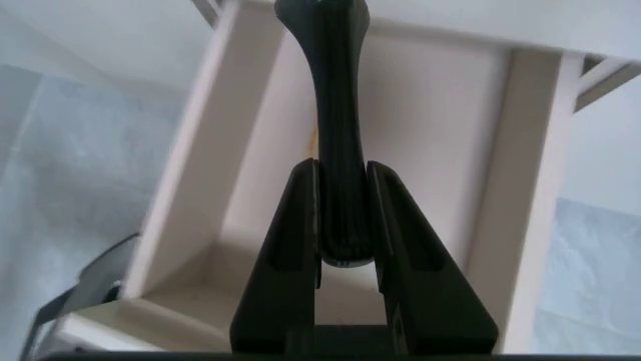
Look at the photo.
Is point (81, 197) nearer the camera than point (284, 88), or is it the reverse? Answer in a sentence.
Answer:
Of point (81, 197) and point (284, 88), the lower depth value goes to point (284, 88).
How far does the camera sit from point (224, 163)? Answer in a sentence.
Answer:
In camera coordinates, point (224, 163) has a depth of 0.427 m.
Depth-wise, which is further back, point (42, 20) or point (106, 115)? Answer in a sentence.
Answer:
As for point (42, 20) and point (106, 115), the farther away is point (106, 115).
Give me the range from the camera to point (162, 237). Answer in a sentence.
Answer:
Relative to the camera, point (162, 237) sits at a depth of 0.346 m.
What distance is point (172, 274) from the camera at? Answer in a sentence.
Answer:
In camera coordinates, point (172, 274) has a depth of 0.381 m.
